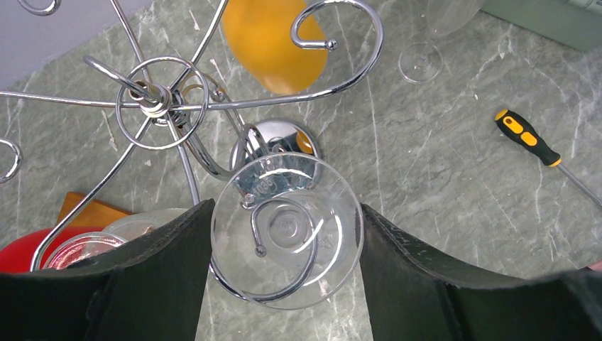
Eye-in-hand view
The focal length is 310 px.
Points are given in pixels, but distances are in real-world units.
<question>How far does the point at x=358, y=295 sit from the point at x=478, y=29? Tell me briefly.</question>
<answer>Around 447mm.</answer>
<question>What distance separates the point at x=23, y=39 from the camera? Tell me briefly.</question>
<answer>The depth is 518mm.</answer>
<question>Along the viewing direction, how far away is the point at x=478, y=29? Tell me briefly.</question>
<answer>469mm.</answer>
<question>Between the point at x=239, y=313 and the point at x=23, y=39, what's the distance? Tell me briefly.</question>
<answer>Estimated: 587mm.</answer>
<question>Give me the depth of the point at x=239, y=313. Tell me briefly.</question>
<answer>It's 480mm away.</answer>
